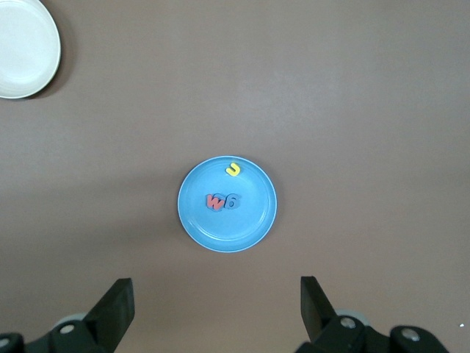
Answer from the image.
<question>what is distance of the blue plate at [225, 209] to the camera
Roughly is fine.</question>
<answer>about 59 centimeters</answer>
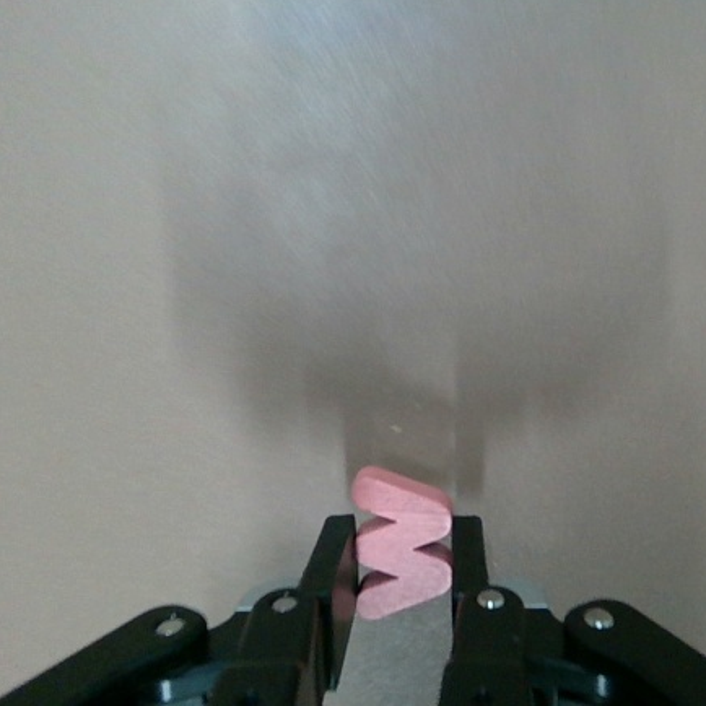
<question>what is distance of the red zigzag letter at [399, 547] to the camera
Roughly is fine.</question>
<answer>about 15 centimeters</answer>
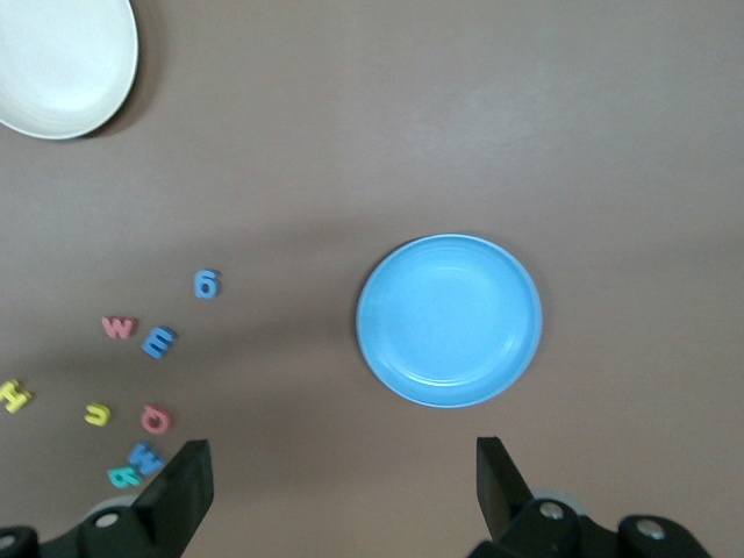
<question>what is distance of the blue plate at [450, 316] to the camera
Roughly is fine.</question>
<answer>about 51 centimeters</answer>
